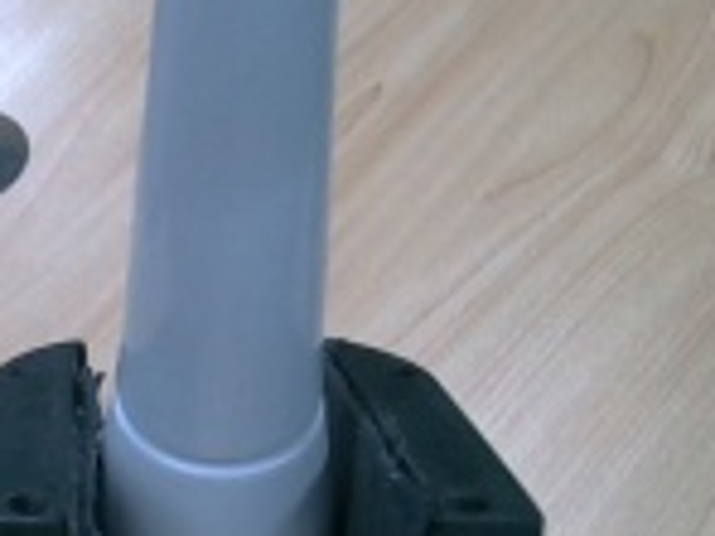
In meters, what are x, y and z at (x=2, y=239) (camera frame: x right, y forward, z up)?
(-0.115, 0.330, 0.010)

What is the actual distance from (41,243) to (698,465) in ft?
0.655

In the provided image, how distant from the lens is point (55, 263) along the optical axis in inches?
12.81

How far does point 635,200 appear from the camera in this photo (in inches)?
14.04

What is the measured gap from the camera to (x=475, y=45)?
399 mm

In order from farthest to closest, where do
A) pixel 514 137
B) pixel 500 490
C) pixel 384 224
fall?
pixel 514 137 → pixel 384 224 → pixel 500 490

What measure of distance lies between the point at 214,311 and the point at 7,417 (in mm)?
21

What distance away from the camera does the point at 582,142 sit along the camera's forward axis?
0.371 m

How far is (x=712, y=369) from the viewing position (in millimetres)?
317

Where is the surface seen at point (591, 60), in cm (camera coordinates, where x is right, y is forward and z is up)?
(7.6, 39.6, 7.0)

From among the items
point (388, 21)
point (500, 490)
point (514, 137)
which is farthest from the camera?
point (388, 21)

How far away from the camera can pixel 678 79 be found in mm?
392

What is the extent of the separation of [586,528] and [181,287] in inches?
8.66

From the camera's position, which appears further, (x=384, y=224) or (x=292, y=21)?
(x=384, y=224)

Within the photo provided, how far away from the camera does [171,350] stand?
0.279 feet

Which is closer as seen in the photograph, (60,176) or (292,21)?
(292,21)

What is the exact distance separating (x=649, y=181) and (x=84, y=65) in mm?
196

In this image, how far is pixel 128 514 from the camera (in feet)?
0.290

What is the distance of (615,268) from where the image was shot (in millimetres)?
338

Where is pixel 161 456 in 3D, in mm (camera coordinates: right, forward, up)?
(-16, 87, -16)

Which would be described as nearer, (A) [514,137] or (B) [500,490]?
(B) [500,490]

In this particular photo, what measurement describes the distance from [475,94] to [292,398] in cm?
30.6

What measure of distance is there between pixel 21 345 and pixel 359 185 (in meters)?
0.121
